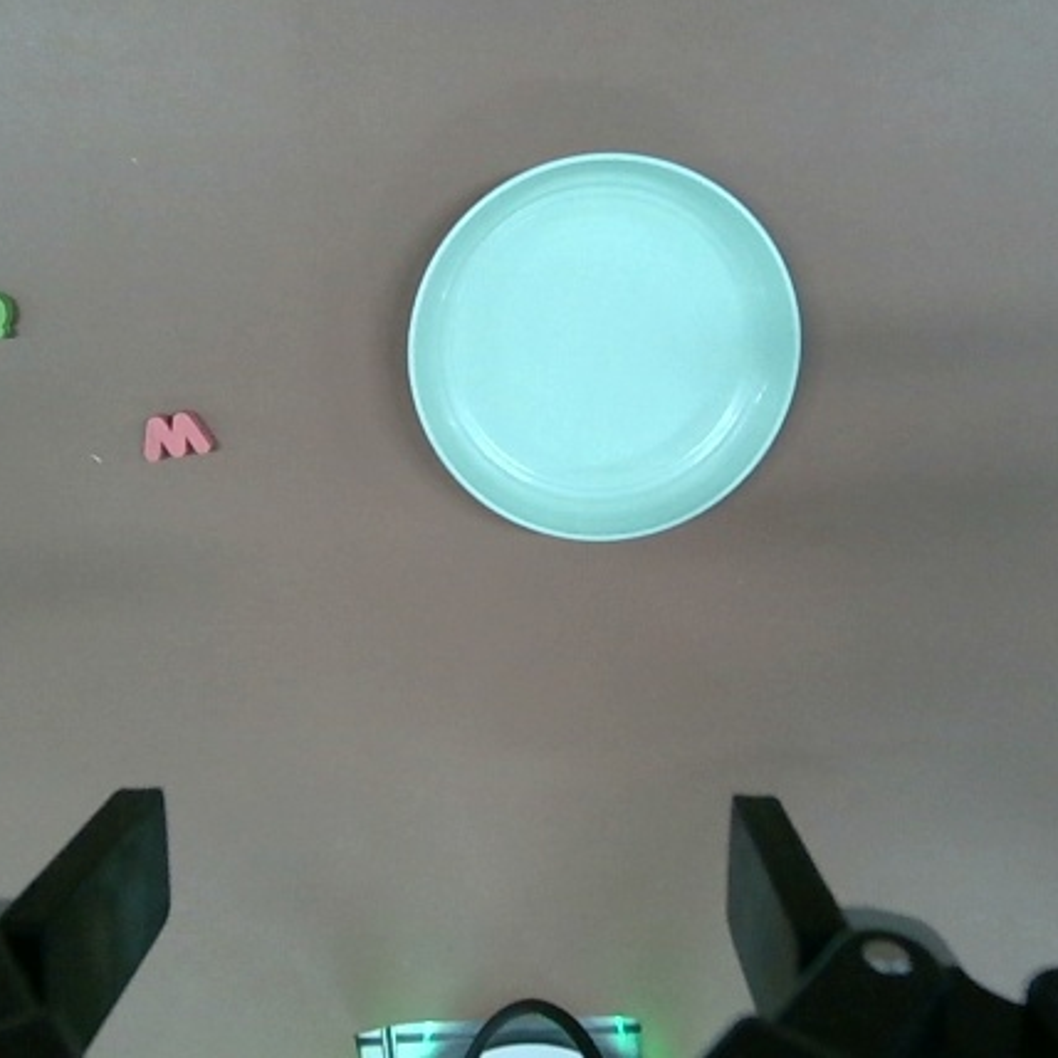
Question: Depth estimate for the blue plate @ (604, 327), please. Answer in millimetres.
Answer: 498 millimetres

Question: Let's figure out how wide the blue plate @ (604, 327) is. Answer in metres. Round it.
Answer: 0.20 metres

